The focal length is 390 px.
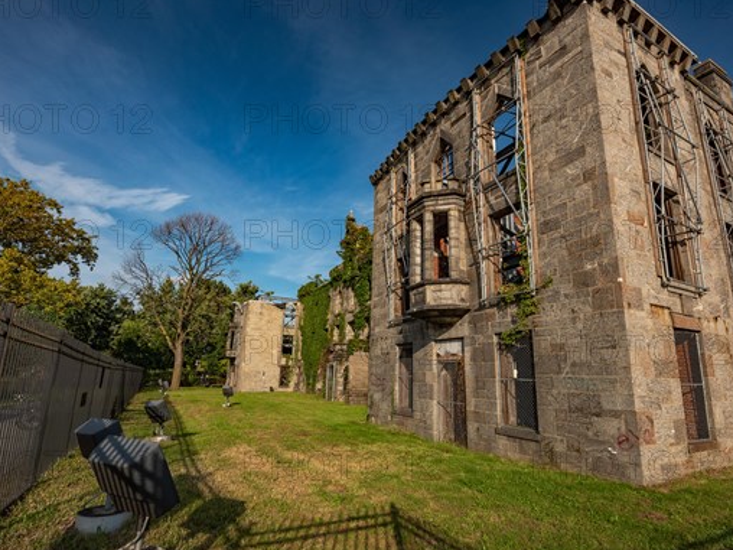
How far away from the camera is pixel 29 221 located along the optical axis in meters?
23.7

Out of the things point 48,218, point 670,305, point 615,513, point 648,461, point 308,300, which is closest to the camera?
point 615,513

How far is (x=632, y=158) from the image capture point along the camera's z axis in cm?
862

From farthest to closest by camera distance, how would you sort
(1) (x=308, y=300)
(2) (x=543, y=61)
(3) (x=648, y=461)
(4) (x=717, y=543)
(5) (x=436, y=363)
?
(1) (x=308, y=300)
(5) (x=436, y=363)
(2) (x=543, y=61)
(3) (x=648, y=461)
(4) (x=717, y=543)

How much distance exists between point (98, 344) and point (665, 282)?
4813 centimetres

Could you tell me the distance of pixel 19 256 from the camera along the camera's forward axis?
74.3ft

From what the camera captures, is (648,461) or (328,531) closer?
(328,531)

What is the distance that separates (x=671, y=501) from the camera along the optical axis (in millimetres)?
6000

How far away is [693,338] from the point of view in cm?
876

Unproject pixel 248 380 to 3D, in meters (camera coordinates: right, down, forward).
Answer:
(-10.88, 9.87, 36.80)

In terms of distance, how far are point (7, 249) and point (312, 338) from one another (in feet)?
64.3

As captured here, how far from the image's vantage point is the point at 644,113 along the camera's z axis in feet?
33.9

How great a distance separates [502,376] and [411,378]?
4.38 m

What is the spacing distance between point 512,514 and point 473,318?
5.83 metres

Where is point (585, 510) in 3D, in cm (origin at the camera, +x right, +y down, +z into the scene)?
(331, 356, 569)

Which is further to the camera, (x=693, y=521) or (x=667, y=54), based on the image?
(x=667, y=54)

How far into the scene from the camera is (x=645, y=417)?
22.8 feet

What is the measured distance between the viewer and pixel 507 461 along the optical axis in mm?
8972

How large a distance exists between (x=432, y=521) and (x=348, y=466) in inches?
129

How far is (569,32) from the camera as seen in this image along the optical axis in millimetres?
9380

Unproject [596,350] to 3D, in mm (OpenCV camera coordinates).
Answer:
(4653, 1517, 7580)

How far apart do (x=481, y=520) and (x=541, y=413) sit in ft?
12.9

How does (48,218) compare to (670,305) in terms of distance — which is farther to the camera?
(48,218)
